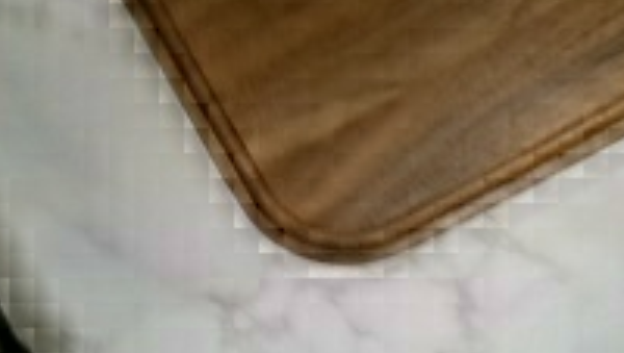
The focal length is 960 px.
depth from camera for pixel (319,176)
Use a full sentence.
Measured from the camera, pixel (319,176) is 43.5 centimeters away.

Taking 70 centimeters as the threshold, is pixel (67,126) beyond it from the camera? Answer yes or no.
no

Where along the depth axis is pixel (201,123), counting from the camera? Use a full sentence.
Looking through the camera, pixel (201,123) is about 44.1 centimeters away.

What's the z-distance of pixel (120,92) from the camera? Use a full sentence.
Along the camera's viewing axis, pixel (120,92) is 45.6 centimeters out.

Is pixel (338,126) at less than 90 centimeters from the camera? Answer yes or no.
yes

